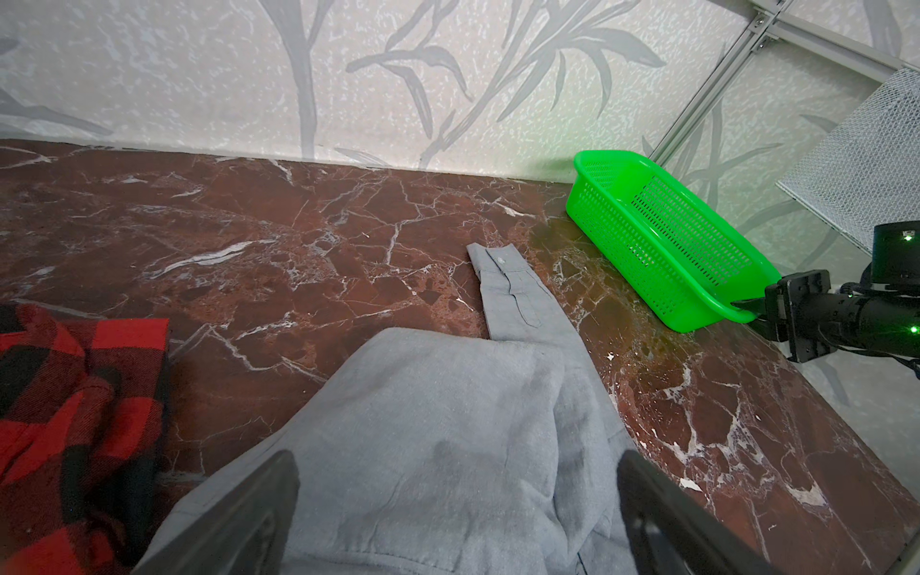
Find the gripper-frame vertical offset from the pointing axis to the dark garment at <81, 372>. 0.059 meters down
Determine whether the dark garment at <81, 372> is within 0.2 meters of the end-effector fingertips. No
